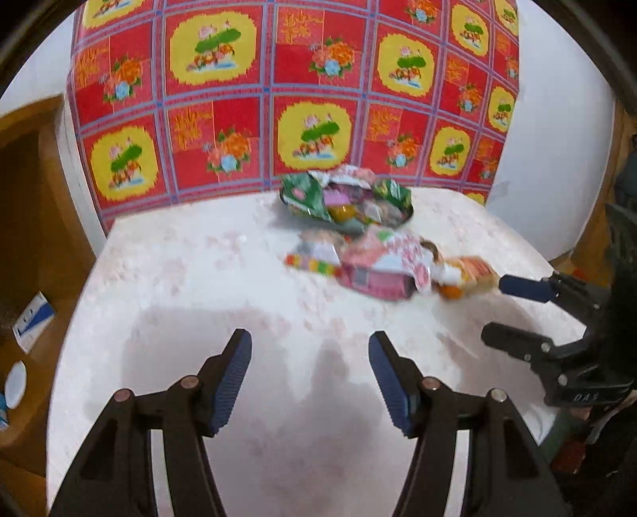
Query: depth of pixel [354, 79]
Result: 27.2 centimeters
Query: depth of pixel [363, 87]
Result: 28.3 centimeters
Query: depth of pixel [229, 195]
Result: 35.0 centimeters
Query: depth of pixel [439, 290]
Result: 20.6 centimeters
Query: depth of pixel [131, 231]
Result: 25.8 centimeters
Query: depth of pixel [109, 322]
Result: 15.6 centimeters
